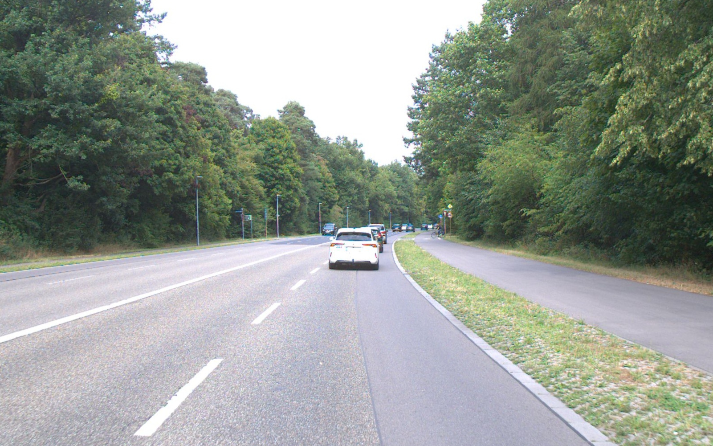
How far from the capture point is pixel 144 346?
8.79 m

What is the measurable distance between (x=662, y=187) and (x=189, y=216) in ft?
151

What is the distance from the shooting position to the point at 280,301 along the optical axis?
1435 centimetres

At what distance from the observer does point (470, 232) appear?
6456cm

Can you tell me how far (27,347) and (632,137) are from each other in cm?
1418

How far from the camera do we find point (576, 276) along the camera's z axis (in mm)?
20947

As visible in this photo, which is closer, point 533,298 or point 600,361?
point 600,361

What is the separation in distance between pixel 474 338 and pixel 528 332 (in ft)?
2.93

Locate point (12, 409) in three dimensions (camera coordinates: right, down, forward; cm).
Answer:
(-280, 145, 581)

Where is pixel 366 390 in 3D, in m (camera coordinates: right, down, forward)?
(0.10, 1.47, 6.63)

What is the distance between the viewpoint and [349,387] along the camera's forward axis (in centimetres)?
675

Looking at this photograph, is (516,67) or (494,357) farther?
(516,67)

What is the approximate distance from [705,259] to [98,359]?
842 inches

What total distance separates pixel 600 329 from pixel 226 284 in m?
10.3

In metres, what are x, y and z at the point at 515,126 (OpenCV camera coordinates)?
(10.20, -5.92, 46.40)

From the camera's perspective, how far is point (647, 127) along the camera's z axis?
709 inches

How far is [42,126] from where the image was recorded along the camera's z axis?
3936cm

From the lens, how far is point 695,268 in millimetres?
20513

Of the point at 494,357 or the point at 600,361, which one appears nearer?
the point at 600,361

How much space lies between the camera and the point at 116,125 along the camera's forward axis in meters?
34.6

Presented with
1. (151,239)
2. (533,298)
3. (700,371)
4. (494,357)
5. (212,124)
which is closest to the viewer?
(700,371)

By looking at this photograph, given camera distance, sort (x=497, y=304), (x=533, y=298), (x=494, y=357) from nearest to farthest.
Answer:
1. (x=494, y=357)
2. (x=497, y=304)
3. (x=533, y=298)

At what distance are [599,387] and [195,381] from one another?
384cm
